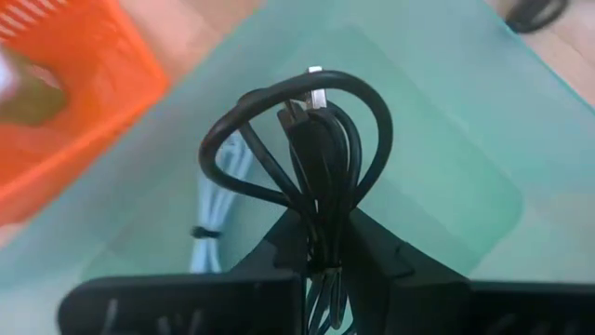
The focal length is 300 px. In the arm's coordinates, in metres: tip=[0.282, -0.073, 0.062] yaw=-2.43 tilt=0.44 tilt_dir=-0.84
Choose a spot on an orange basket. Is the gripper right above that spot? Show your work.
Orange basket: at (77, 36)
Spot straight below the gripper: (314, 207)
Gap right in the picture ≈ -0.147 m
Gap up in the picture ≈ 0.103 m
Picture right, in the arm's axes = (cos(yaw), sin(yaw)) = (cos(-2.43), sin(-2.43)) = (-0.757, -0.653)
Picture up, in the arm's axes = (-sin(yaw), cos(yaw)) = (0.653, -0.757)
Move = gap right × picture right + gap up × picture up = -0.147 × (-0.757, -0.653) + 0.103 × (0.653, -0.757) = (0.179, 0.018) m
Goal = tip + move = (0.282, -0.073) + (0.179, 0.018) = (0.461, -0.055) m
Distance to move = √(0.179² + 0.018²) = 0.180 m
Lined up (within 0.02 m)? 0.180 ≥ 0.02, so no
